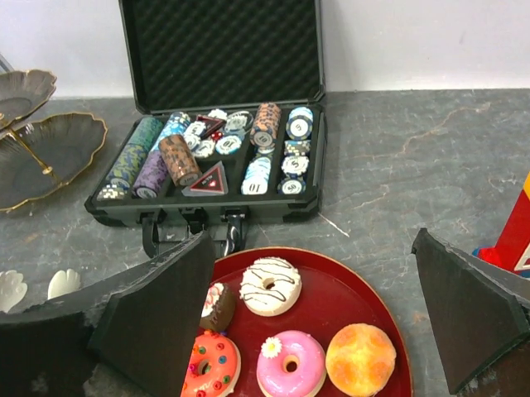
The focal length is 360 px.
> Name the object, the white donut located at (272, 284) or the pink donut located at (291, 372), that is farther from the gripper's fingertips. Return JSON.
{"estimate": "white donut"}
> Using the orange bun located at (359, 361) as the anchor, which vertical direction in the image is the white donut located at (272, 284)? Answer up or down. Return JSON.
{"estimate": "up"}
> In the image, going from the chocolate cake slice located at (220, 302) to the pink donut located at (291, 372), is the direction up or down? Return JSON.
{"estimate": "down"}
